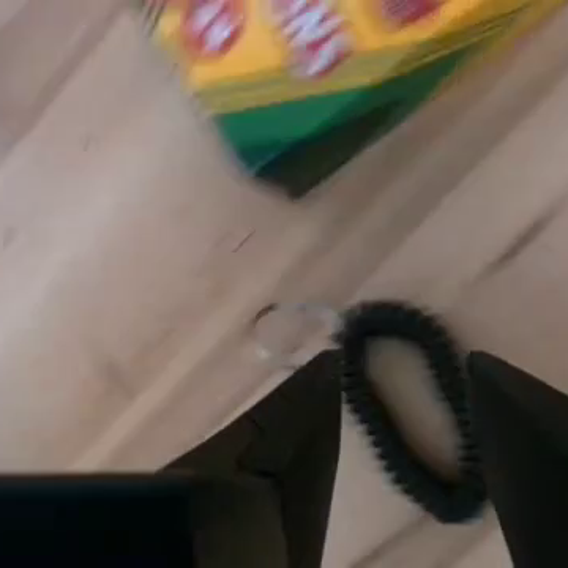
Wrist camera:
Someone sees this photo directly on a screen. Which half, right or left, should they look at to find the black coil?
right
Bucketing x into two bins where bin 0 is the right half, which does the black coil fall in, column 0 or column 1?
column 0
